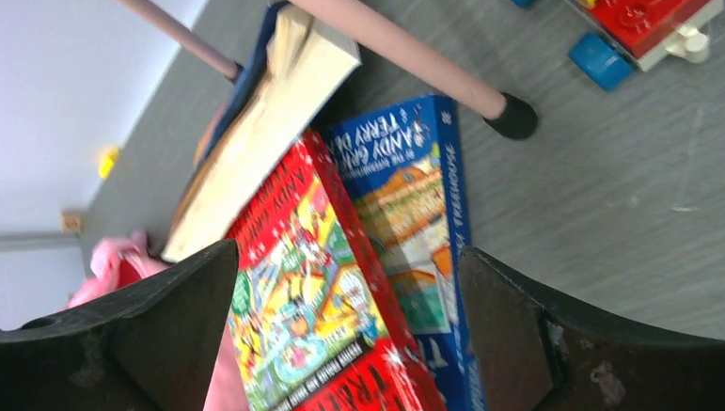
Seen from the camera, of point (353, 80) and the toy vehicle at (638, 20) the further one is point (353, 80).
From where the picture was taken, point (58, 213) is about 72.9 cm away.
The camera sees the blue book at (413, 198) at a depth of 23.7 cm.
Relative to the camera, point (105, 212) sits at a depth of 64.7 cm.
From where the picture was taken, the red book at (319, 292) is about 22.8 cm away.
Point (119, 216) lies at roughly 60.6 cm from the camera.
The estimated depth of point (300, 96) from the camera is 22.1 cm.
